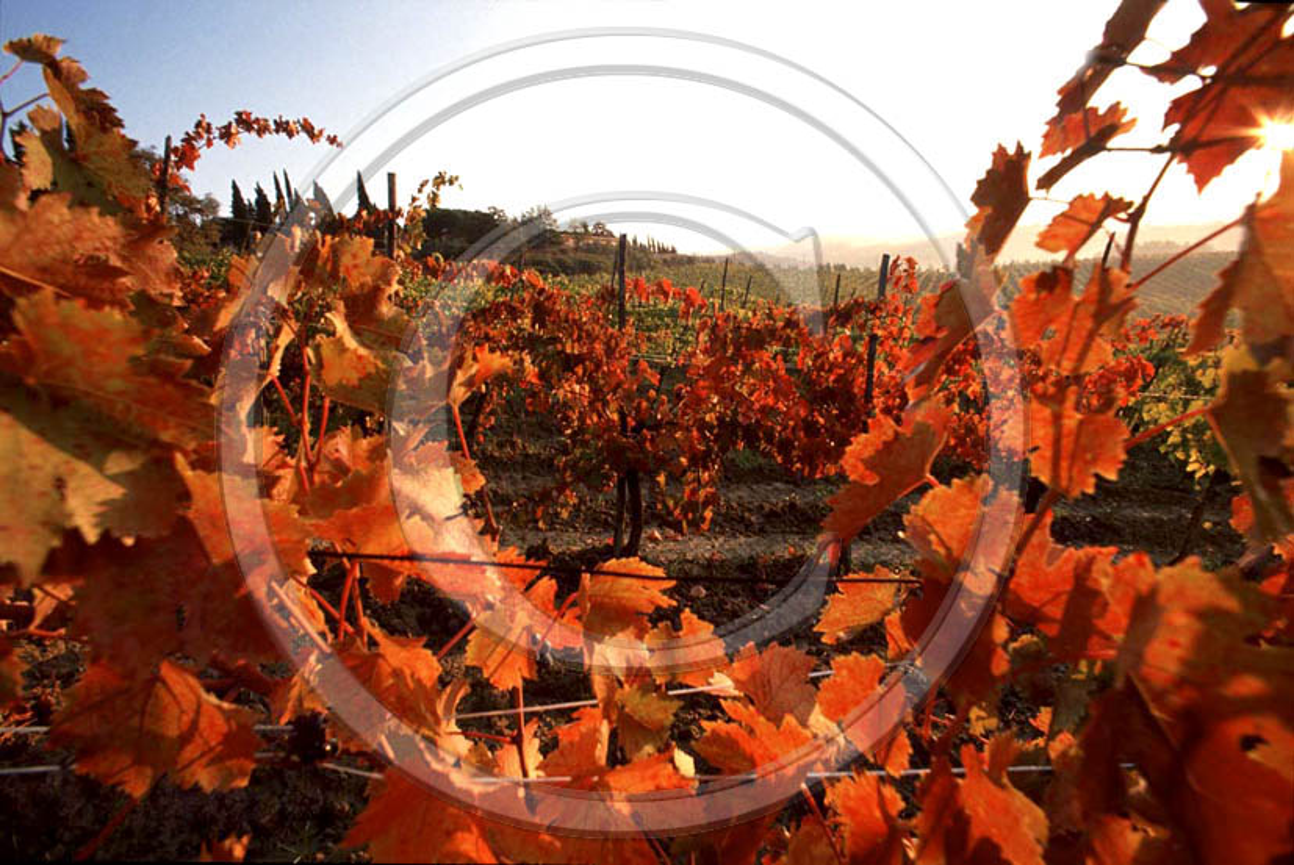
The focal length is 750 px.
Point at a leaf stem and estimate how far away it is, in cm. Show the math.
Location: (1166, 426)
Edge pixels: (1125, 446), (1208, 407)
Size in pixels = √((1208 − 1125)² + (446 − 407)²) = 92 px
True size ≈ 6.7 cm
Distance = focal length × true size / size in pixels = 750 × 6.7 / 92 = 54.6 cm
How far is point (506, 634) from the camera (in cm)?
75.8
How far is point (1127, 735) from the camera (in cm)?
47.6
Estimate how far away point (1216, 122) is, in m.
0.579
